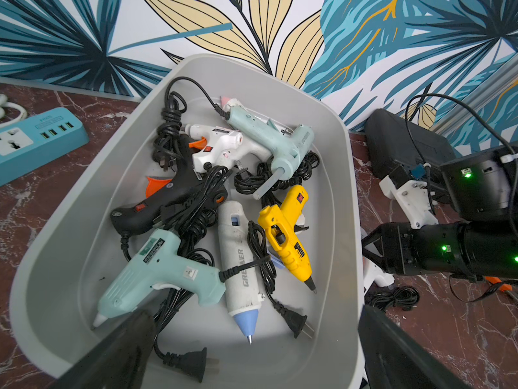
Suppose the photo is turned upside down. Does the mint glue gun at (156, 269) end up nearer the bottom than the white glue gun at (227, 147)?
no
Relative to the mint glue gun at (156, 269), is the camera's pointing error a rightward one?
yes
